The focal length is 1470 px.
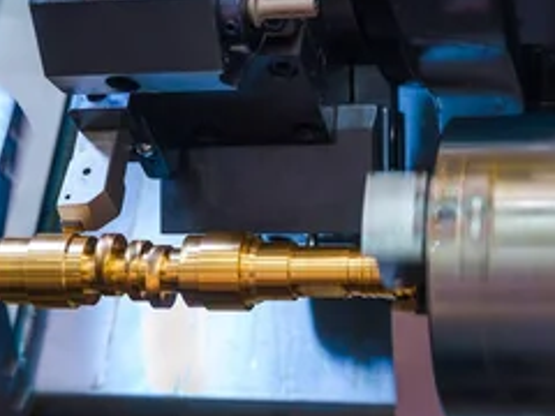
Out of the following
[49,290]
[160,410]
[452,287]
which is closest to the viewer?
[452,287]

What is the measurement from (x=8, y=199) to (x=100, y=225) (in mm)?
182

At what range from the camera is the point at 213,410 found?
127cm

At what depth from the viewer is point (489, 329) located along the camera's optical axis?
837 mm

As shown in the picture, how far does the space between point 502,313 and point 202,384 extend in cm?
49

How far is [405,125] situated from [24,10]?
46 centimetres

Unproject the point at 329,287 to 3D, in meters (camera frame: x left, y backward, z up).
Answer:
(-0.03, -0.93, -0.05)

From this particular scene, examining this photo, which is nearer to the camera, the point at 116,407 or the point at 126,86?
the point at 126,86

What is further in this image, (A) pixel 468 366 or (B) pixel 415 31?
(B) pixel 415 31

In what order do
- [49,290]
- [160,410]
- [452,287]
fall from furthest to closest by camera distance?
1. [160,410]
2. [49,290]
3. [452,287]

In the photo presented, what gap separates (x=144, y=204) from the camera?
1360 millimetres

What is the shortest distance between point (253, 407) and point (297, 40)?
367 millimetres

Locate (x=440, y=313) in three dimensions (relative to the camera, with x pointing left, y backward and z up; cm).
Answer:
(-9, -84, -6)

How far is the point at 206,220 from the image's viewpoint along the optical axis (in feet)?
3.83

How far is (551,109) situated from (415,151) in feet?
0.51

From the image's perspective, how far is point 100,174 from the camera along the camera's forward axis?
1064 millimetres

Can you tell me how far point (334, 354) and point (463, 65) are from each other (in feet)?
1.05

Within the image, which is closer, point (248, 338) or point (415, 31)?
point (415, 31)

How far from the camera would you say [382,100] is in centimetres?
125

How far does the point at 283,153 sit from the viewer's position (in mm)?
1156

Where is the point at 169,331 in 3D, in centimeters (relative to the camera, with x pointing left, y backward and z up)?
(10, -131, -11)

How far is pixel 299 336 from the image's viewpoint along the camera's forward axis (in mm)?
1289

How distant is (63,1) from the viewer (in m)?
0.96
